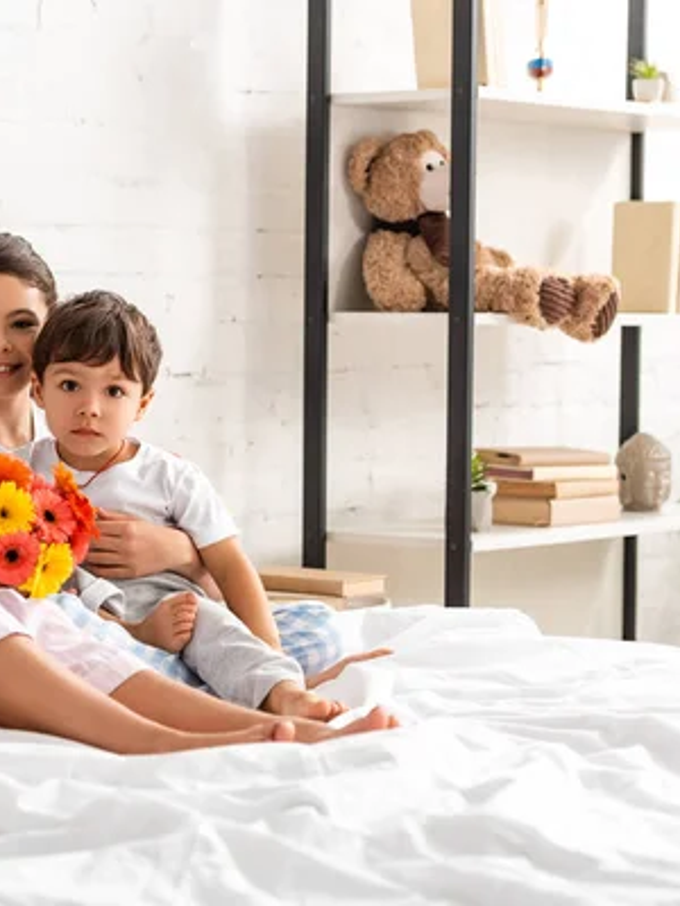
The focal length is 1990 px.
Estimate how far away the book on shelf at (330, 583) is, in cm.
332.0
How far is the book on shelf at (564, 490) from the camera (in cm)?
369.5
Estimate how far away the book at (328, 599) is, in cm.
327.5
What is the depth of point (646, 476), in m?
4.027
